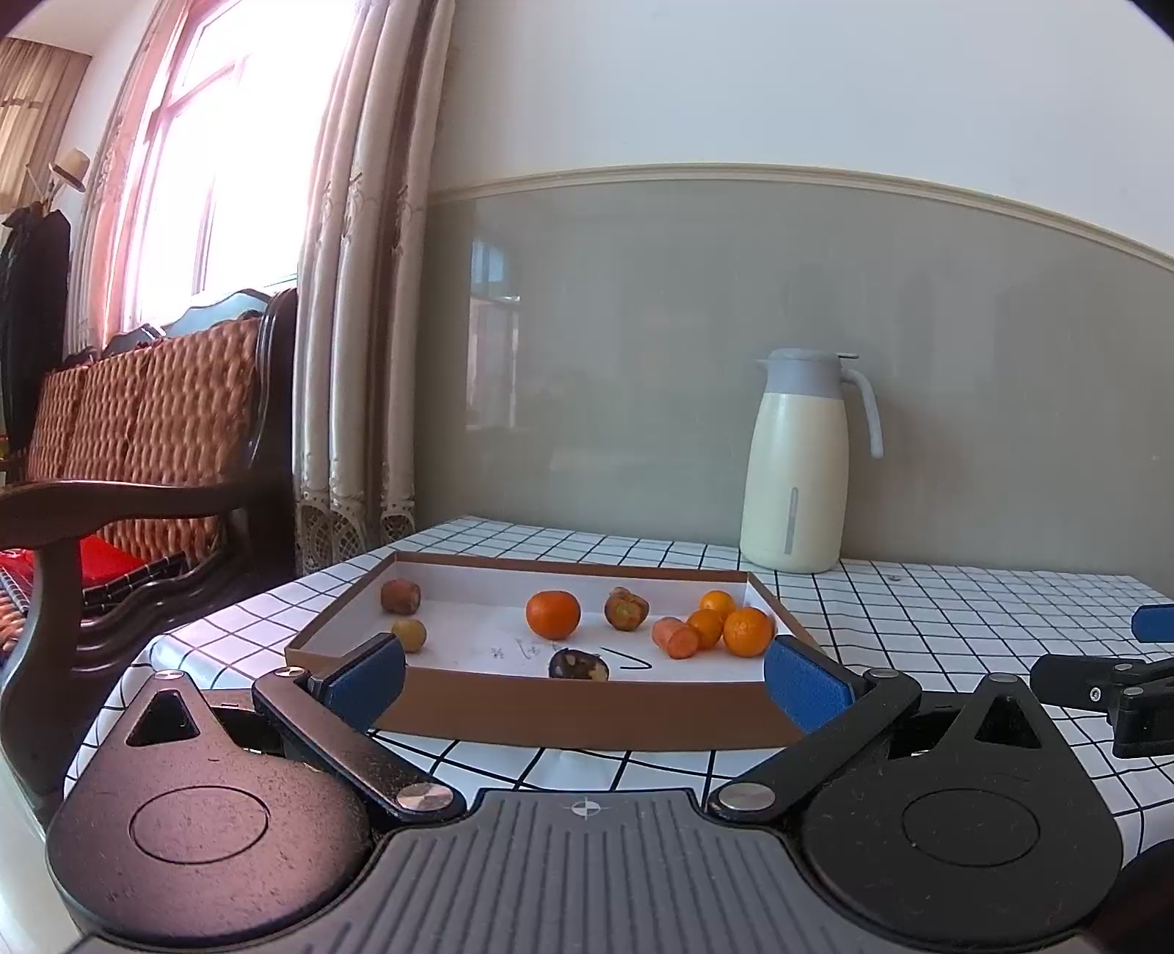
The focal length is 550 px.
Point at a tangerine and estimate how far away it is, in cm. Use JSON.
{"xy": [552, 610], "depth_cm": 41.4}
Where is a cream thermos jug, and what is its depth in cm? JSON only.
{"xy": [797, 472], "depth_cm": 60.9}
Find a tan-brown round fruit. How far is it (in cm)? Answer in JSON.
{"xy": [397, 594], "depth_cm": 43.9}
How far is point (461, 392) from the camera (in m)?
0.85
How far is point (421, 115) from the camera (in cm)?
70.9
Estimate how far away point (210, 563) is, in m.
0.74
